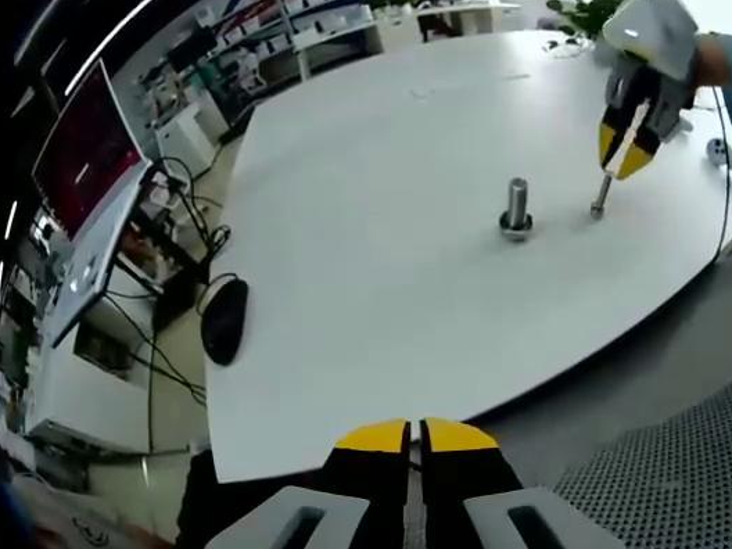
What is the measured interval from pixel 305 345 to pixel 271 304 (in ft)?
0.271

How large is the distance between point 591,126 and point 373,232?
429 mm

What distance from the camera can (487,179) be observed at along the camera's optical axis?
34.4 centimetres

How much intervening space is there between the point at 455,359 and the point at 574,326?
11.5 centimetres

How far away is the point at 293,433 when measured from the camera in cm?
24.8

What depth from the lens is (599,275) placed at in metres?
0.225

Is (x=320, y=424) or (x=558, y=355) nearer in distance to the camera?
(x=558, y=355)

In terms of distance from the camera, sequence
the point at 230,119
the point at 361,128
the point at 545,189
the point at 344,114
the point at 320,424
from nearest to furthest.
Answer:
the point at 320,424, the point at 545,189, the point at 361,128, the point at 344,114, the point at 230,119

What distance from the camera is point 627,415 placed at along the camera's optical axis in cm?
15.3

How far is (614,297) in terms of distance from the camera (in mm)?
207

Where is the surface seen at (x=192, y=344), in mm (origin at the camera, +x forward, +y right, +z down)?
(1483, -1044, 388)

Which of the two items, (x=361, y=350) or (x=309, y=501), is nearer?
(x=309, y=501)

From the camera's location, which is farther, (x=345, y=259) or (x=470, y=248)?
(x=345, y=259)

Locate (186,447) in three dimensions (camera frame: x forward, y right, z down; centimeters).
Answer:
(112.1, -97.8, 85.8)

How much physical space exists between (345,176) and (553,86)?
0.519 metres

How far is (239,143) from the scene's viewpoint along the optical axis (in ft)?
9.873

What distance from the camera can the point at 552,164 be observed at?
0.327 m

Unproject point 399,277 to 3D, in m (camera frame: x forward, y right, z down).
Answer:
(0.304, 0.035, 0.004)

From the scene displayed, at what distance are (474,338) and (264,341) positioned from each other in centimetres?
22.9

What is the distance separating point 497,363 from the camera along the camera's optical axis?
0.222 meters

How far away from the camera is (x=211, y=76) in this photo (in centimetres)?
273.3

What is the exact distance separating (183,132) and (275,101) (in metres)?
2.473

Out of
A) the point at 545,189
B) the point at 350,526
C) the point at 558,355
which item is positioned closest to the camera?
the point at 350,526
